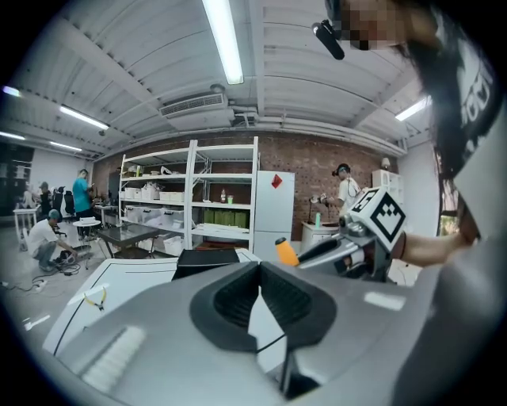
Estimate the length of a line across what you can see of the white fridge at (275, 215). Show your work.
True size ≈ 51.6 cm
Endpoints: (255, 214), (291, 217)
Apparent size = √((291 − 255)² + (217 − 214)²) = 36 px
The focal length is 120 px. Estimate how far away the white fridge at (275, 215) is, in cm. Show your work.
Depth = focal length × true size / apparent size = 120 × 51.6 / 36 = 172.0 cm
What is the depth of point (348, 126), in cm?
200.7
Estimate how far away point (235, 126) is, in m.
2.148
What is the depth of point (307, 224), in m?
2.065
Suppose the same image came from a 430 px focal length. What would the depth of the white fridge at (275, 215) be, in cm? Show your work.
Depth = focal length × true size / apparent size = 430 × 51.6 / 36 = 616.3 cm
